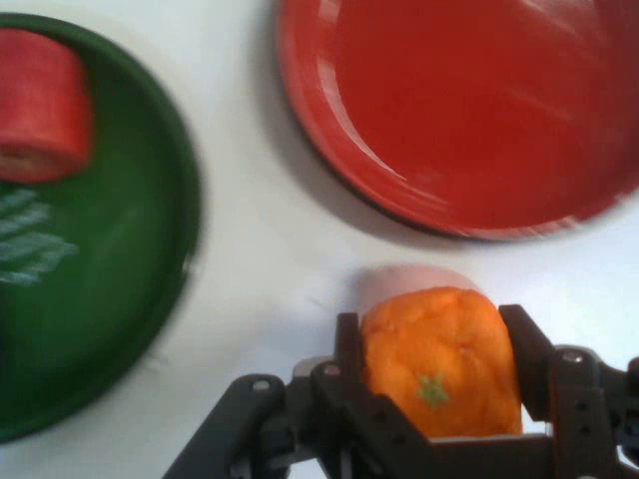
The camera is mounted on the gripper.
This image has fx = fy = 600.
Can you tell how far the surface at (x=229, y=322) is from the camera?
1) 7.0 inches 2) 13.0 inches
2
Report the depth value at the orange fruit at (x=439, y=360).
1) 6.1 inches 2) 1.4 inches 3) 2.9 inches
1
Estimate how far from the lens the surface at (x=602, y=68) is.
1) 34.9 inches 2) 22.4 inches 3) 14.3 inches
3
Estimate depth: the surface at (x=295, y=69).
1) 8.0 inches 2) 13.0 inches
2
